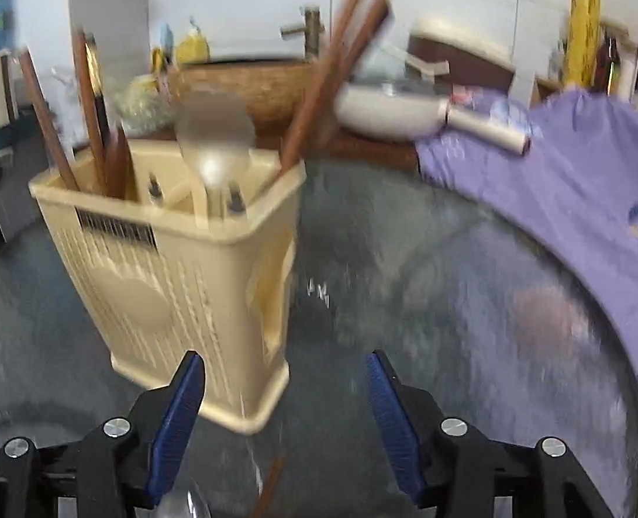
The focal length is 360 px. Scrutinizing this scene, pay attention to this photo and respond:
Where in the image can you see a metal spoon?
[216,144]

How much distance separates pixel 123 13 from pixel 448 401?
117.6 centimetres

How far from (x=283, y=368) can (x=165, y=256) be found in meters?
0.147

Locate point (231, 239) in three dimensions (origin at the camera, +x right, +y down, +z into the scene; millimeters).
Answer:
(-29, -7, 119)

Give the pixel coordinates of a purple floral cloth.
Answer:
(634, 214)

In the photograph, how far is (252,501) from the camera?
17.3cm

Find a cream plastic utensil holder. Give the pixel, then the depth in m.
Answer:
[190, 273], 0.133 m

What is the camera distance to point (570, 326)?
1.004 feet

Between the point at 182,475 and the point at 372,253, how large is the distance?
0.287m

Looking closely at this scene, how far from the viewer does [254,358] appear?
6.97 inches

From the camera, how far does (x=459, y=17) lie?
0.862 metres

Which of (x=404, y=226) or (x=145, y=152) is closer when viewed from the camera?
(x=145, y=152)

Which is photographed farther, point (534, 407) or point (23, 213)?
point (23, 213)

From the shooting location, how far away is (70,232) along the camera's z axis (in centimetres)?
15.1

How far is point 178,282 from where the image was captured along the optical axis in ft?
0.457

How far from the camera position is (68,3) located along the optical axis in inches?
20.72

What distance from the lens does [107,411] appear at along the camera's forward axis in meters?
0.207

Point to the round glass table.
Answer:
[459, 308]

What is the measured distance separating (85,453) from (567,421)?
0.313 metres

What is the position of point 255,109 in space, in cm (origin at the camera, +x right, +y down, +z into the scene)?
(-12.6, -31.2, 69.5)

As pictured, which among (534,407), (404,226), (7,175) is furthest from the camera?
(7,175)
